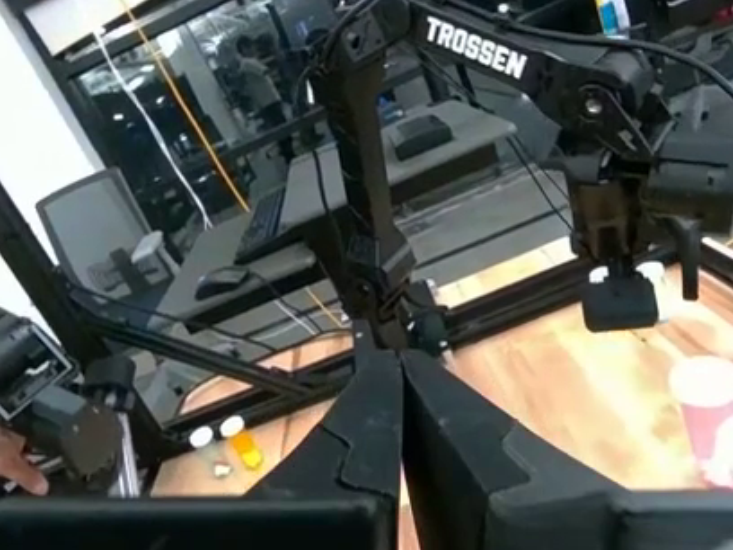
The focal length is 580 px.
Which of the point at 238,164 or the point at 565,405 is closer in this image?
the point at 565,405

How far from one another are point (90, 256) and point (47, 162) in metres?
0.95

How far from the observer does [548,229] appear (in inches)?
114.77

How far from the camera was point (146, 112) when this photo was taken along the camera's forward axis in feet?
11.49

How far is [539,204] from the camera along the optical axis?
10.600 ft

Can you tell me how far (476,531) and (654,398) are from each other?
21.50 inches

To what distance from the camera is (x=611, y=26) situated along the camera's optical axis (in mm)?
2477

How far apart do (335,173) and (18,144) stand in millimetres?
2700

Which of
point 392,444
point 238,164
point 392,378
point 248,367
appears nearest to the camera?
point 392,444

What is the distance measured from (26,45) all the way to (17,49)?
0.296 feet

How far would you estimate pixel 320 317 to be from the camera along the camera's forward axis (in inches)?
40.86

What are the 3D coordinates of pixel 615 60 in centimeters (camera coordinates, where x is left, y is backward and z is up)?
(-19.4, -45.8, 16.8)

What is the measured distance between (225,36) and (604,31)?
6.913ft

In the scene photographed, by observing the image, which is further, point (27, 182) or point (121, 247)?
point (27, 182)

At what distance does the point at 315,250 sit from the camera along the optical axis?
1113 millimetres

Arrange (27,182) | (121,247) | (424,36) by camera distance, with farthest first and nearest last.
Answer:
1. (27,182)
2. (121,247)
3. (424,36)

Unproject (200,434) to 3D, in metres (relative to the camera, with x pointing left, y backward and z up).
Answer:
(0.198, -0.688, -0.189)

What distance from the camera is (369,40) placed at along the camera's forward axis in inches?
20.92

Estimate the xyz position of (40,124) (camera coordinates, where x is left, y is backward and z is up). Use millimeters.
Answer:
(1874, -3268, 862)

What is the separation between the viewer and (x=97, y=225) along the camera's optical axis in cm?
269.5

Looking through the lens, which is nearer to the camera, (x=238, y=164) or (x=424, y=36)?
(x=424, y=36)

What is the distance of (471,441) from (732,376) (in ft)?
0.76

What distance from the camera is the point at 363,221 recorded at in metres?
0.67
